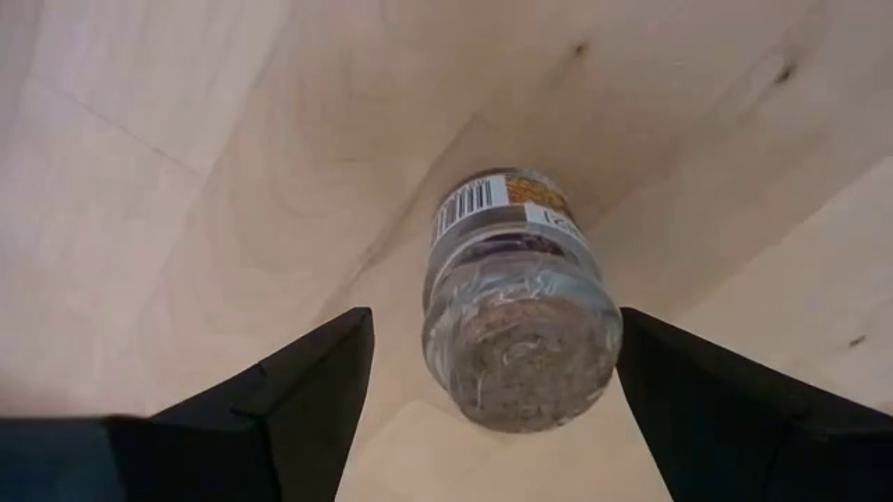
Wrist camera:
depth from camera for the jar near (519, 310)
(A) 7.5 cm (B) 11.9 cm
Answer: (A) 7.5 cm
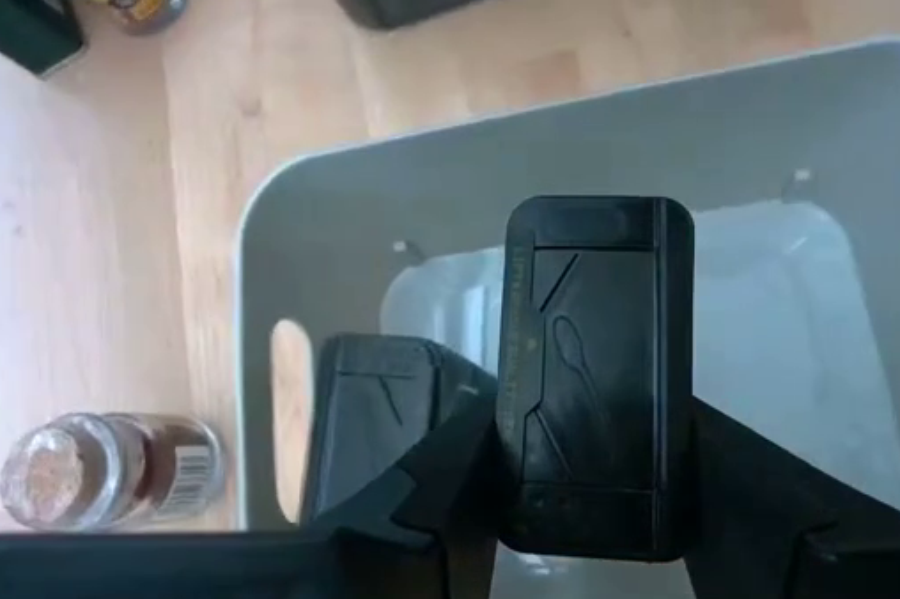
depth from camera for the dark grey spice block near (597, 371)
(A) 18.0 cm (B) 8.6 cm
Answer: (B) 8.6 cm
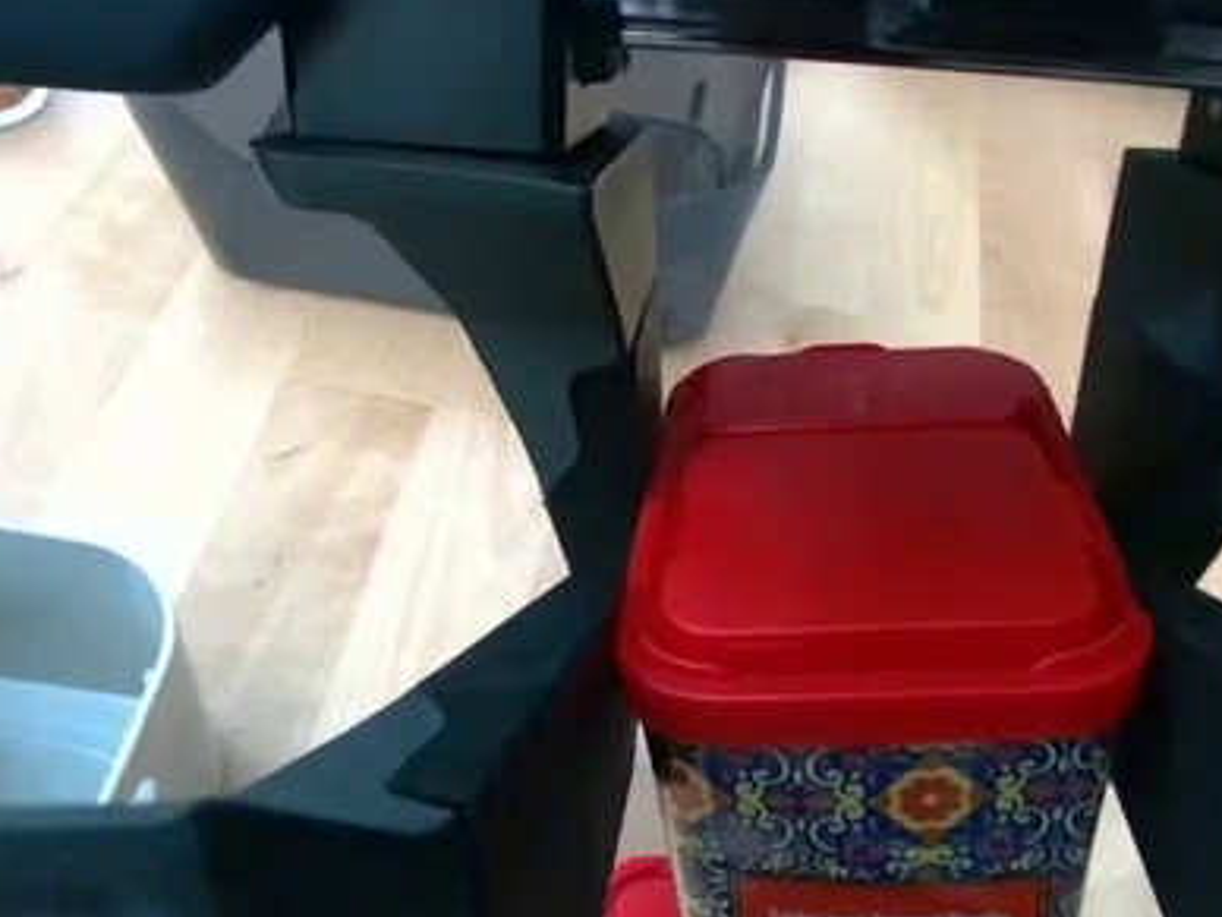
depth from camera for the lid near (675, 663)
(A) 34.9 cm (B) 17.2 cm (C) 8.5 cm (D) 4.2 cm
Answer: (C) 8.5 cm
